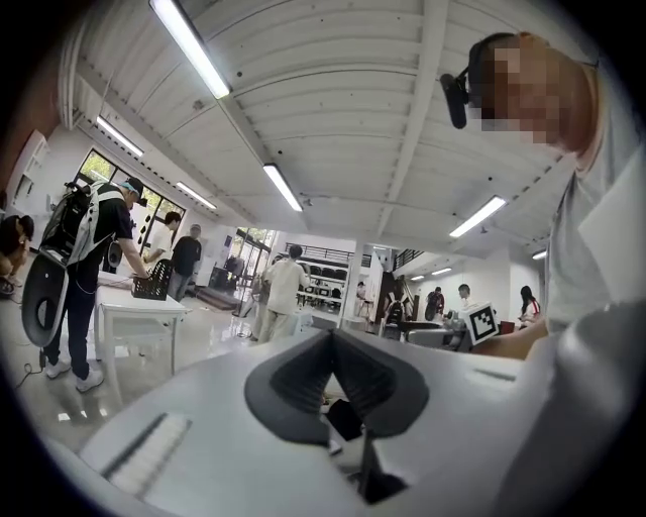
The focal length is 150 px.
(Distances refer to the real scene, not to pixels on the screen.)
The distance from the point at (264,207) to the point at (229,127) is 2.32 metres.
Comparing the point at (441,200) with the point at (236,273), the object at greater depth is the point at (236,273).
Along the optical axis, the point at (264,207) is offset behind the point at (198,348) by 2.26 metres.
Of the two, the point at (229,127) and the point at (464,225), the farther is the point at (464,225).
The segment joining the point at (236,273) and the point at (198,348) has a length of 3.74 metres.
